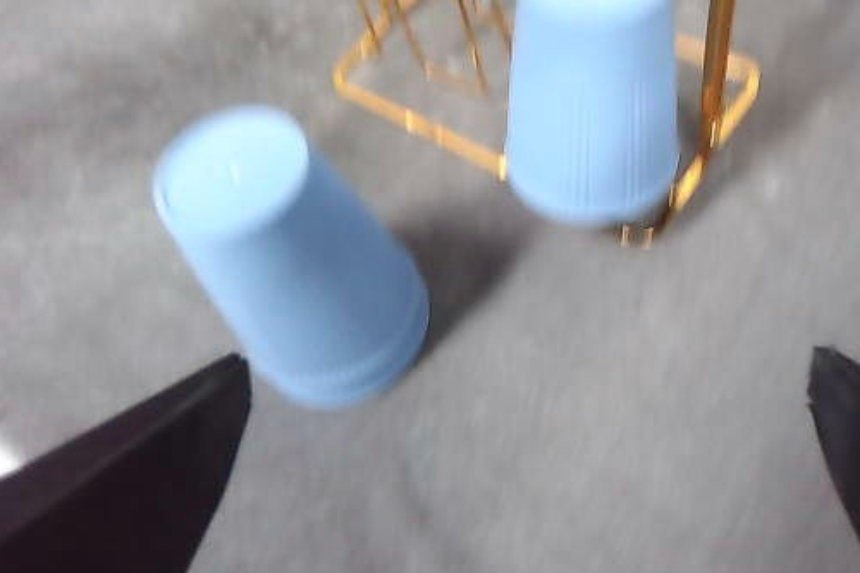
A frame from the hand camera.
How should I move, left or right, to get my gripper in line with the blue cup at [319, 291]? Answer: From the hand's current position, the blue cup at [319, 291] is to the left.
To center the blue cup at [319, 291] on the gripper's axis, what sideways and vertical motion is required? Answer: The in-plane displacement from the gripper axis to the blue cup at [319, 291] amounts to 81 millimeters to the left and 71 millimeters down.
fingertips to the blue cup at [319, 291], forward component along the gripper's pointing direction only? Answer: The forward offset of the blue cup at [319, 291] from the gripper's fingertips along the approach axis is 158 millimeters.
